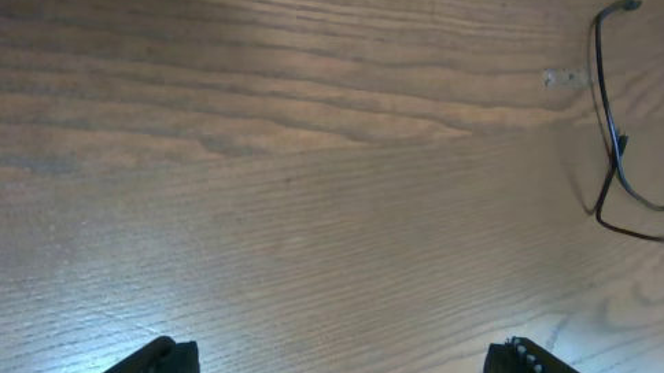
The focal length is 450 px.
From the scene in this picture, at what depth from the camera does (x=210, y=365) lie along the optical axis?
242 mm

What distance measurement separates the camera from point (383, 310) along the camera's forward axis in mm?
303

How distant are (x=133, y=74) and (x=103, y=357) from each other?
0.461 ft

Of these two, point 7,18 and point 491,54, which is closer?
point 7,18

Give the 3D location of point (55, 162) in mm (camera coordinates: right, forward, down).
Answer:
(-128, 209, -11)

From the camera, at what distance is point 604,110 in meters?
0.448

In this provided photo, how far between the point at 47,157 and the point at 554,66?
400mm

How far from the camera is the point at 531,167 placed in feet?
1.266

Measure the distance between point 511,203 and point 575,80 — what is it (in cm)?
15.0

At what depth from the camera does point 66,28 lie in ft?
0.699

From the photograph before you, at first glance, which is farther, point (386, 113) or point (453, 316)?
point (453, 316)

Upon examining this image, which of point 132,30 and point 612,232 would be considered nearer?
point 132,30

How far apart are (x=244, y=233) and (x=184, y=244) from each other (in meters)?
0.034

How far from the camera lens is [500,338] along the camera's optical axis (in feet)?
1.189

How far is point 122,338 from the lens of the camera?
0.221 meters

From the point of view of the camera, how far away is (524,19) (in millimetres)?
384

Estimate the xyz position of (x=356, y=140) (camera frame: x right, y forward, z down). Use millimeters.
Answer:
(16, 293, -30)

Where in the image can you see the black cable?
(604, 96)
